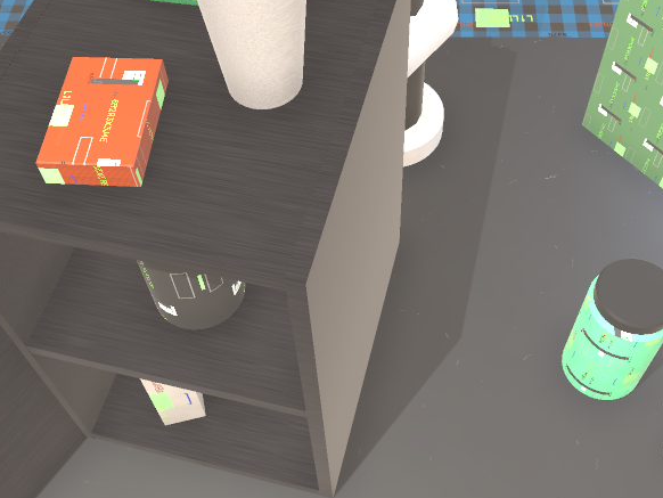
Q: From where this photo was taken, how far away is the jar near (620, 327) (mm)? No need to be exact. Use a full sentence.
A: From where the picture was taken, the jar near (620, 327) is about 701 millimeters away.
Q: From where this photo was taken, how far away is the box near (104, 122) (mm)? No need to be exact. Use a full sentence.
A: From where the picture was taken, the box near (104, 122) is about 497 millimeters away.
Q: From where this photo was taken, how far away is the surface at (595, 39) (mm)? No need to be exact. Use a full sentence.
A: From where the picture was taken, the surface at (595, 39) is about 1075 millimeters away.
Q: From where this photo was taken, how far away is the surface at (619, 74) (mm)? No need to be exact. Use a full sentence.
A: From where the picture was taken, the surface at (619, 74) is about 902 millimeters away.
